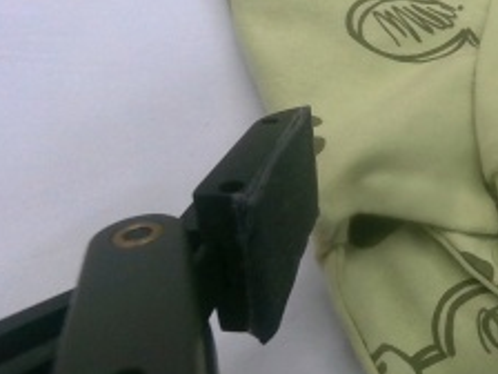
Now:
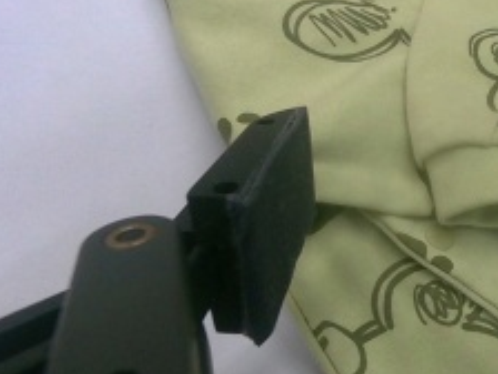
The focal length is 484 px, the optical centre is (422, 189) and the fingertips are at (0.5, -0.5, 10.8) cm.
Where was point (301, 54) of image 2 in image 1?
[364, 53]
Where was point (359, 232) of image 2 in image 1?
[420, 249]
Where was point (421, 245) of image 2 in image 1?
[487, 267]
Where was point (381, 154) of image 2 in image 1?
[447, 166]
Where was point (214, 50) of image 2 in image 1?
[275, 46]
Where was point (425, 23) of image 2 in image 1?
[494, 23]
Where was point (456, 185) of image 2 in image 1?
out of view
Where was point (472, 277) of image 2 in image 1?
out of view
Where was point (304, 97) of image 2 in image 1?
[367, 99]
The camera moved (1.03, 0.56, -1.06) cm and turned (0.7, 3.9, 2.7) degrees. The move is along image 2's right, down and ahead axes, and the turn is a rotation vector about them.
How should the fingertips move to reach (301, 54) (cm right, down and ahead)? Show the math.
In image 1: (364, 53)
Lens distortion: small
With the camera's turn undone = (364, 53) rotated by (-0.7, -3.9, -2.7) degrees = (324, 62)
Parallax in x = 324 - 301 = 23 px
Pixels from centre = 324 - 422 = -98 px
Depth = (focal length · move right - pixels from centre · move ahead) / parallax = (484 · 1.03 - (-98) · (-1.06)) / 23 = (498.52 - 103.88) / 23 = 394.64 / 23 = 17.2 cm
Right of the camera = (x - centre x) · depth / focal length = (301 - 422) · 17.2 / 484 = -4.3 cm
Down from the camera = (y - centre y) · depth / focal length = (54 - 189) · 17.2 / 484 = -4.8 cm
Offset = (right, down, depth) - fingertips = (-4.3, -4.8, 17.2) - (0.5, -0.5, 10.8) = (-4.8, -4.3, 6.4) cm
Between the fingers? no
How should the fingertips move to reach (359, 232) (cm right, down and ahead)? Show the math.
In image 1: (420, 249)
Lens distortion: small
With the camera's turn undone = (420, 249) rotated by (-0.7, -3.9, -2.7) degrees = (390, 256)
Parallax in x = 390 - 359 = 31 px
Pixels from centre = 390 - 422 = -32 px
Depth = (focal length · move right - pixels from centre · move ahead) / parallax = (484 · 1.03 - (-32) · (-1.06)) / 31 = (498.52 - 33.92) / 31 = 464.6 / 31 = 15.0 cm
Right of the camera = (x - centre x) · depth / focal length = (359 - 422) · 15.0 / 484 = -2.0 cm
Down from the camera = (y - centre y) · depth / focal length = (232 - 189) · 15.0 / 484 = 1.3 cm
Offset = (right, down, depth) - fingertips = (-2.0, 1.3, 15.0) - (0.5, -0.5, 10.8) = (-2.5, 1.8, 4.2) cm
Between the fingers? no
